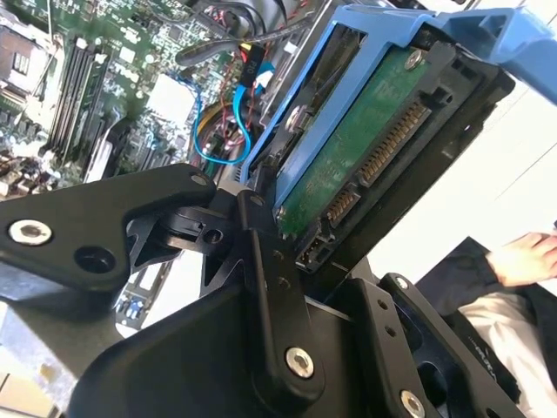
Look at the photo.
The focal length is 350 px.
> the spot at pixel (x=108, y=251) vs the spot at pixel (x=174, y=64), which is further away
The spot at pixel (x=174, y=64)
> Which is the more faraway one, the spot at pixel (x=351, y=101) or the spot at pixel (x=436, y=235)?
The spot at pixel (x=436, y=235)
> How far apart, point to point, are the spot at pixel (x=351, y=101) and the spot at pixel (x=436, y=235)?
44.5 cm
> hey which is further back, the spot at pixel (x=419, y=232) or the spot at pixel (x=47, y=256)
The spot at pixel (x=419, y=232)
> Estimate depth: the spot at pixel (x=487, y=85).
7.7 cm
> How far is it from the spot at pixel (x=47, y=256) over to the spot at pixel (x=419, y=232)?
50.1 cm
